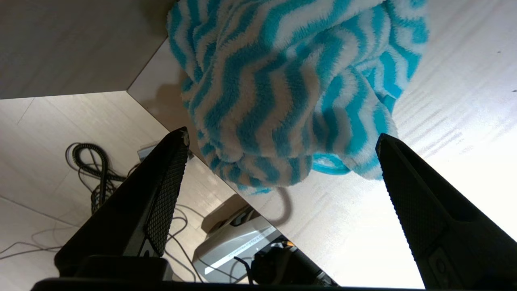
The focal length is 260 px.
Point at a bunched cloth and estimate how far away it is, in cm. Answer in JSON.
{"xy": [291, 80], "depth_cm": 13.2}
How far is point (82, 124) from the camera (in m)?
1.071
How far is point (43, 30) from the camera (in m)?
0.141
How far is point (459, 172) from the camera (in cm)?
25.7
